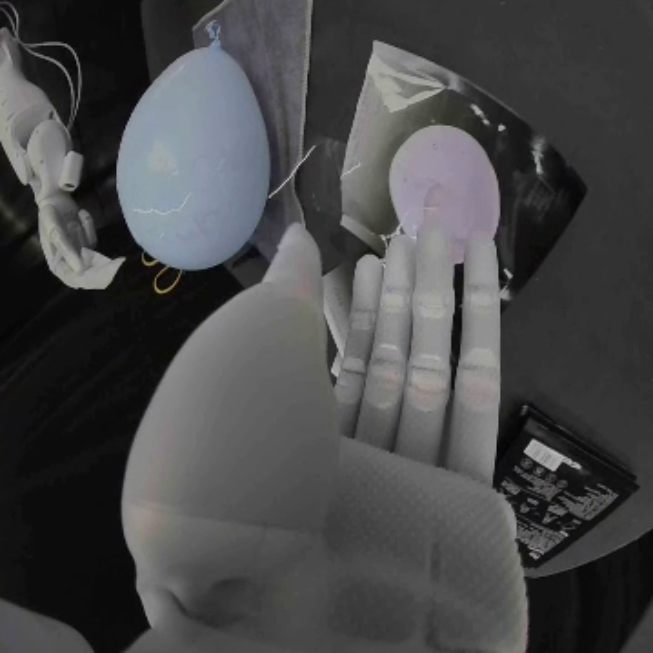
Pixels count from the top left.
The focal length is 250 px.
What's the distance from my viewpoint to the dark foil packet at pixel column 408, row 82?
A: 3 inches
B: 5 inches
B
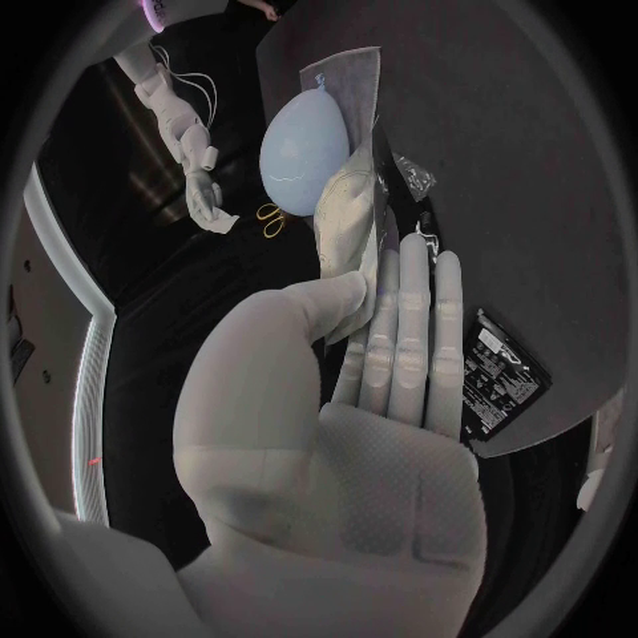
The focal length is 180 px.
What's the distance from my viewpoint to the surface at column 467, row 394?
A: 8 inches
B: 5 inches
A
